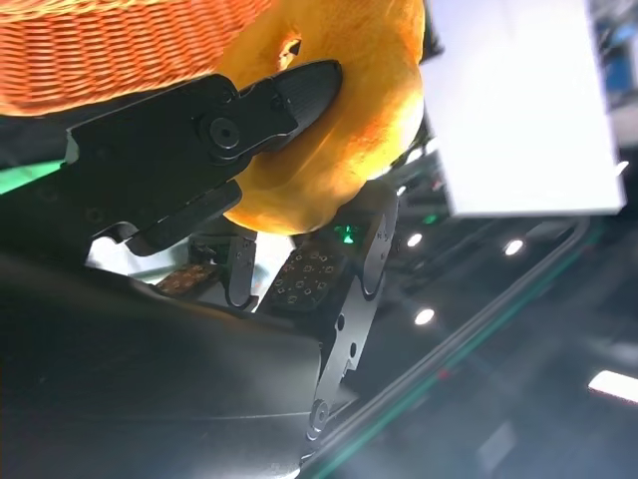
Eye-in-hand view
depth of the spot at pixel (469,24): 6.7ft
the spot at pixel (486,190) range from camera: 7.9ft
the spot at pixel (480,35) distance to camera: 6.6ft
the spot at pixel (478,166) distance from viewpoint: 7.8ft
which farther the spot at pixel (40,141) vs the spot at pixel (514,102): the spot at pixel (514,102)
